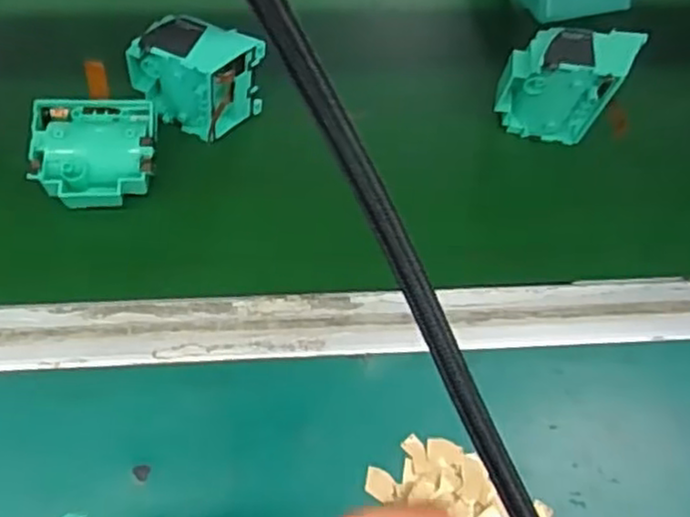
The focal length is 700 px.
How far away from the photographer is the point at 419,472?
391 mm

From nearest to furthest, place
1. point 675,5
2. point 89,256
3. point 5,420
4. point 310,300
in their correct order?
point 5,420 → point 310,300 → point 89,256 → point 675,5

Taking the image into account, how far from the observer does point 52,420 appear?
1.230ft

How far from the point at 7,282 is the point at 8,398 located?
0.126 meters

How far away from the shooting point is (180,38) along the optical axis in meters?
0.410

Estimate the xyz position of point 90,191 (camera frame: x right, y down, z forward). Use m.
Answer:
(-0.159, -0.041, 0.418)

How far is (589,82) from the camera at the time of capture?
0.462m

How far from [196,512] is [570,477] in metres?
0.203

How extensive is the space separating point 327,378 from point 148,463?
10.8 centimetres

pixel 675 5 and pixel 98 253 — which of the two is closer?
pixel 98 253

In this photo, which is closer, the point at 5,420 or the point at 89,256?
the point at 5,420

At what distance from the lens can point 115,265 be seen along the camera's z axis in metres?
0.489

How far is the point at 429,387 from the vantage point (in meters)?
0.414

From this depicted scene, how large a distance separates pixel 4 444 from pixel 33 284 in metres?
0.142

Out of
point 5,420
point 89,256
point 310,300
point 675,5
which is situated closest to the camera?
point 5,420

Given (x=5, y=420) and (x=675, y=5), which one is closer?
(x=5, y=420)

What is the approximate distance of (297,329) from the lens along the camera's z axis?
0.415 m

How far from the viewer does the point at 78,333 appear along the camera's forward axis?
15.52 inches

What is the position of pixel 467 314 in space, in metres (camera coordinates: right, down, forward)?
(0.070, 0.032, 0.432)

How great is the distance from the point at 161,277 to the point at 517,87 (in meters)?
0.274

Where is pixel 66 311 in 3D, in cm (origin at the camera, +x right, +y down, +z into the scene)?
(-16.6, 3.1, 40.0)

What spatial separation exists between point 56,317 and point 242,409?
12.1 cm

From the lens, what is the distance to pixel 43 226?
475mm
